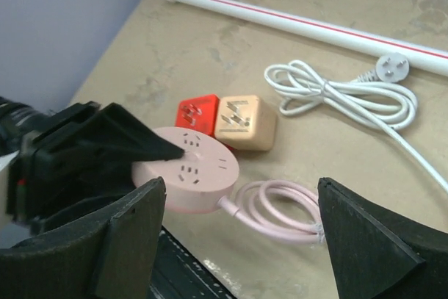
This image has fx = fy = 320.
To slide the white plug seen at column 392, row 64 toward the round pink socket hub, which way should I push it, right or left, from the camera's view? -> Left
Which direction in the picture, left or right, would the white plug travel if it were pushed directly toward the gripper? -> Left
Trimming the image upward from its lower edge, which of the red cube adapter seen at column 197, row 109 or the round pink socket hub is the last to be trimmed off? -> The red cube adapter
